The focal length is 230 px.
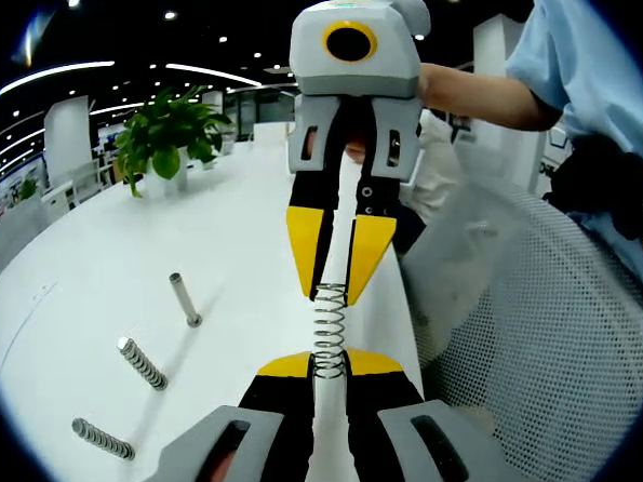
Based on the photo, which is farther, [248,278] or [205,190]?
[205,190]

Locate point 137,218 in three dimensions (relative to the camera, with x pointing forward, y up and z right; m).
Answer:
(0.410, 0.054, -0.430)

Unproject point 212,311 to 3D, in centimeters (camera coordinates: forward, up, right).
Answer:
(21.3, -7.3, -11.4)

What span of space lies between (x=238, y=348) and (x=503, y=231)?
0.27 metres

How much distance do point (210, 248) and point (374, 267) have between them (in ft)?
0.93

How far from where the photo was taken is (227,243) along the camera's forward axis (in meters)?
0.33

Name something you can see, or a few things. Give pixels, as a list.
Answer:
- spring [330, 329]
- mesh chair [530, 340]

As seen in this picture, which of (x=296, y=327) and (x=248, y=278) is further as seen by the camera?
(x=248, y=278)

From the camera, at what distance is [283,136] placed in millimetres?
1265

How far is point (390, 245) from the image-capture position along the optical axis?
0.34 m

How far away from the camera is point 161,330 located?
0.593 ft

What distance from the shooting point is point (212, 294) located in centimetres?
23.5

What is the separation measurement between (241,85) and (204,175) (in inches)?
225.33

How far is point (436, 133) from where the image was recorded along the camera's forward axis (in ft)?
2.55

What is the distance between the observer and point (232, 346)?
0.592 feet

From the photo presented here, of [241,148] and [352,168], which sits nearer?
[352,168]

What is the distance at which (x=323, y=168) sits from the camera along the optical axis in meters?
0.13

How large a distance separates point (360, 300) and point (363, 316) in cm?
2.2
